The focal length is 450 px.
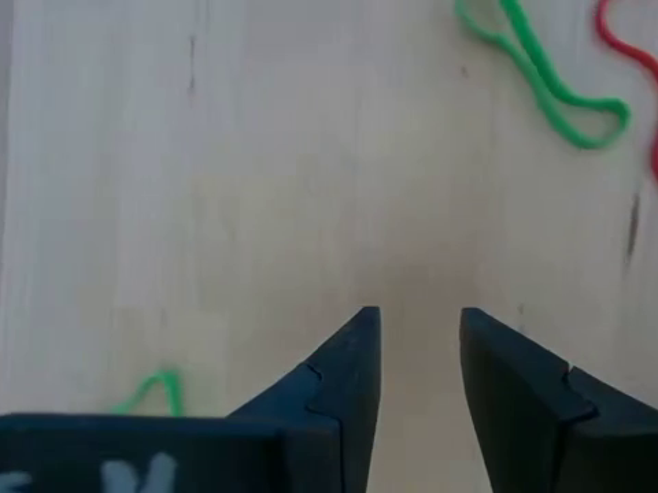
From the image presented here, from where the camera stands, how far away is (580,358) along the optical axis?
0.488 feet

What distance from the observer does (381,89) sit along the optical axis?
163 mm

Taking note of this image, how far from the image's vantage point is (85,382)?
0.580 ft

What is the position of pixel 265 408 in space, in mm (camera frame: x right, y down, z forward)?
(-8, 22, 60)

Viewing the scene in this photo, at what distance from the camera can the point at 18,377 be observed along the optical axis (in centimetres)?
18.1

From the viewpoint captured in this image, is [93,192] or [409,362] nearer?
[409,362]

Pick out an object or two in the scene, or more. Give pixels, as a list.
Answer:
- green band (542, 69)

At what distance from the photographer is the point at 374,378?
87 millimetres

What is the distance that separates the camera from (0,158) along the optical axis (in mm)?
185

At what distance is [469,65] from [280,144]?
2.96 inches

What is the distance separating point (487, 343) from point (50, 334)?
0.557ft

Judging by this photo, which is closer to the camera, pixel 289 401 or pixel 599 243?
pixel 289 401

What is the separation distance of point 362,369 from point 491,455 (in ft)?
0.107

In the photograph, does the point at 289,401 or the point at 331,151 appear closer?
the point at 289,401

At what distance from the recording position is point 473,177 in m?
0.157

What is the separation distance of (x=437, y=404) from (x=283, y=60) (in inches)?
5.48

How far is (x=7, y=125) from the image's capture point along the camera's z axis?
0.185m

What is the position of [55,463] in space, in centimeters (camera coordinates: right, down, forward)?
(-2.3, 1.8, 3.8)
